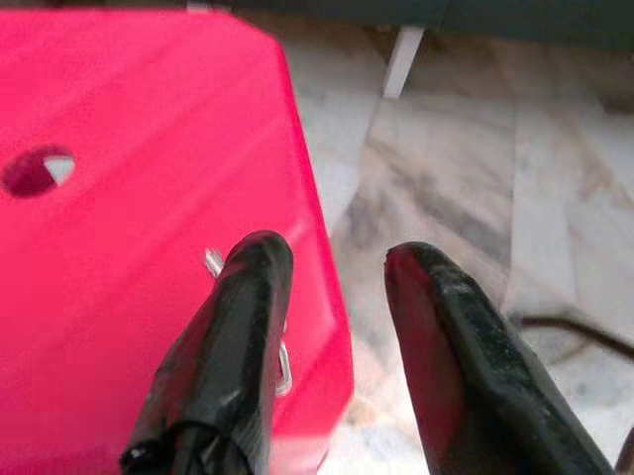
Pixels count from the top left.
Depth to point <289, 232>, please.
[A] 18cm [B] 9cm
[A]

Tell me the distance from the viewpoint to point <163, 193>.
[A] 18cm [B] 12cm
[A]

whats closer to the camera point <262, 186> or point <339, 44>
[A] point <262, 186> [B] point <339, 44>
[A]

